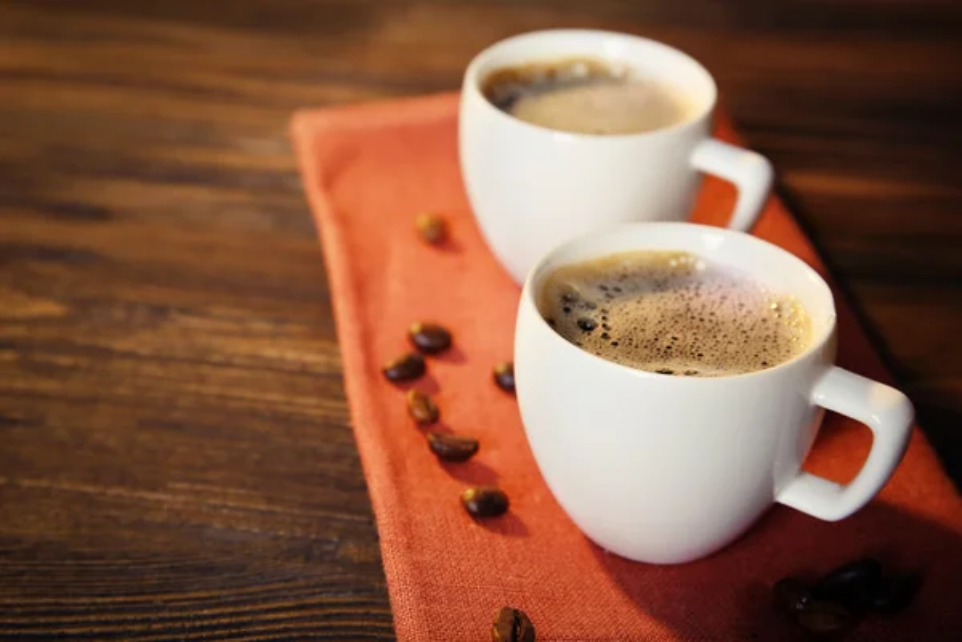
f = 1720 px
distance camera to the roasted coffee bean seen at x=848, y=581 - 36.6 centimeters
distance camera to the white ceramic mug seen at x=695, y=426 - 34.3 centimeters
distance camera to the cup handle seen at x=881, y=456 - 34.7 centimeters
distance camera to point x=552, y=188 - 44.3 centimeters
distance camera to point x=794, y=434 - 35.4 centimeters
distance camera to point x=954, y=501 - 39.1 centimeters
